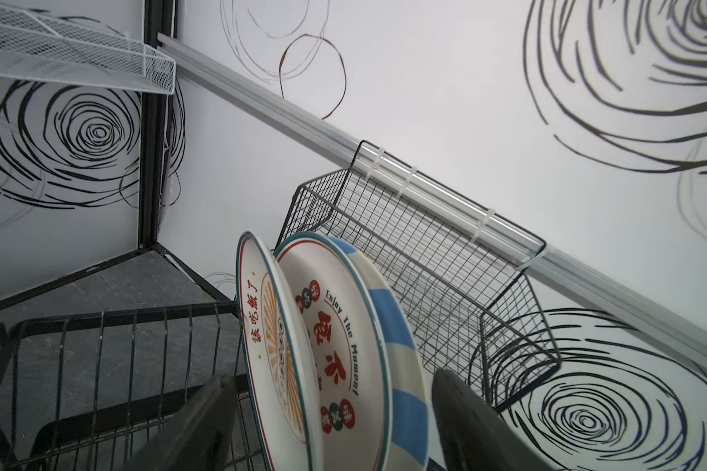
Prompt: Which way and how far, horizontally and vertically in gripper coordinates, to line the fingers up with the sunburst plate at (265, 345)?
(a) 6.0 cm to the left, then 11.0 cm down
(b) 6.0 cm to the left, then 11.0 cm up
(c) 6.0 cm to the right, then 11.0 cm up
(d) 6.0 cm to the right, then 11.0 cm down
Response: a

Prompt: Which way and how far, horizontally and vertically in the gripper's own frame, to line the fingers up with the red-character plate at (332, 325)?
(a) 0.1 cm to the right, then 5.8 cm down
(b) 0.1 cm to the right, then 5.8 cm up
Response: a

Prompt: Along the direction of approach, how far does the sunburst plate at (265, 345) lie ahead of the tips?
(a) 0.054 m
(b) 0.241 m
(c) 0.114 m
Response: c

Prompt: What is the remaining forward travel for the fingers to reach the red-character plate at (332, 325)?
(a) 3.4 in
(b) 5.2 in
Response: a

